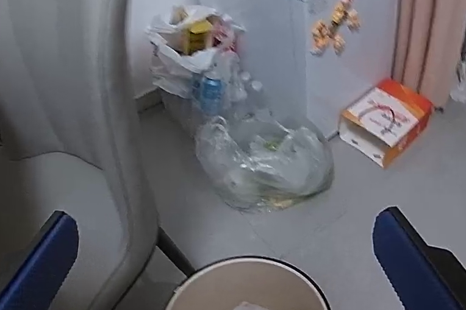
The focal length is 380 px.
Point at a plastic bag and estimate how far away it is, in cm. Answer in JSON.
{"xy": [259, 164], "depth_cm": 97.2}
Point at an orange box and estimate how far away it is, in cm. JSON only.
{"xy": [391, 114], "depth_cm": 112.7}
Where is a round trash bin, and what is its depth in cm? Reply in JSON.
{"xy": [205, 298], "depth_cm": 55.9}
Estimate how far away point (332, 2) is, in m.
0.904
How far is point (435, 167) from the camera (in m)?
1.063
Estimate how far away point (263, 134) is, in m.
0.992
